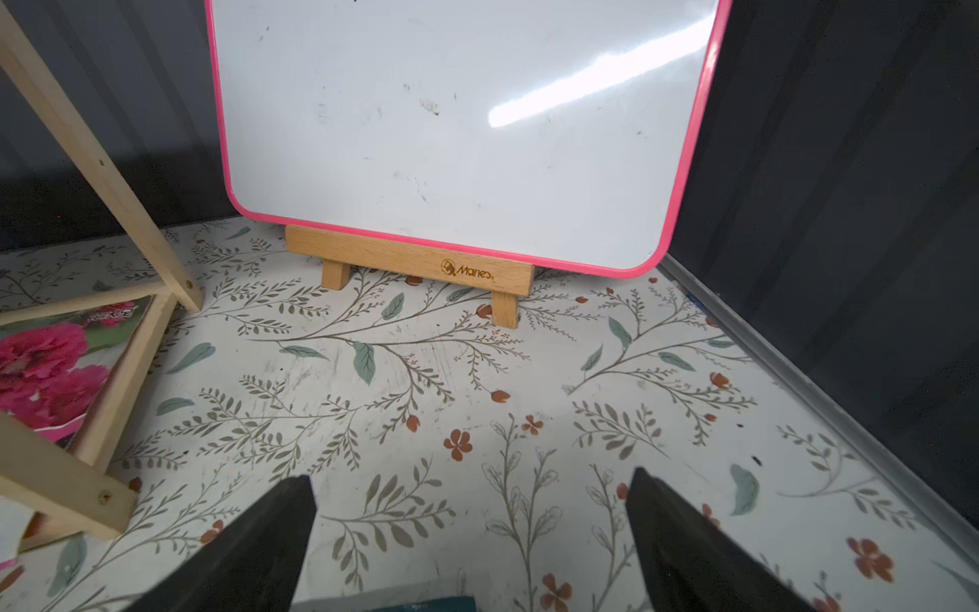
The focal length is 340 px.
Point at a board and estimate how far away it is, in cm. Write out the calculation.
Position in the image: (484, 128)
Opposite edges: (221, 138), (695, 138)
Apparent size = 695 − 221 = 474 px
Physical size ≈ 35.2 cm
Depth = focal length × physical size / apparent size = 340 × 35.2 / 474 = 25.2 cm
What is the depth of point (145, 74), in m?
0.355
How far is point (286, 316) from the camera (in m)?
0.288
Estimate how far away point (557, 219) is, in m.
0.233
